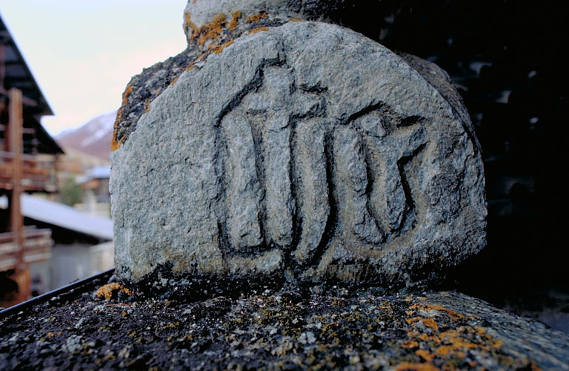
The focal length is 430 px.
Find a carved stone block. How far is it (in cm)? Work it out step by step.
Location: (300, 167)
Endpoints: (113, 176), (478, 155)
Size in pixels = √((478 − 113)² + (176 − 155)²) = 366 px
Actual size ≈ 40.1 cm
Depth = focal length × actual size ÷ size in pixels = 430 × 40.1 ÷ 366 = 47.1 cm
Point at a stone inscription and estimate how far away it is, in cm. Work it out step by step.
Location: (314, 170)
Endpoints: (221, 159), (410, 183)
Size in pixels = √((410 − 221)² + (183 − 159)²) = 191 px
Actual size ≈ 21.0 cm
Depth = focal length × actual size ÷ size in pixels = 430 × 21.0 ÷ 191 = 47.3 cm
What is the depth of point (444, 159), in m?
0.471
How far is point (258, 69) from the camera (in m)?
0.474
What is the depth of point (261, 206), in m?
0.468
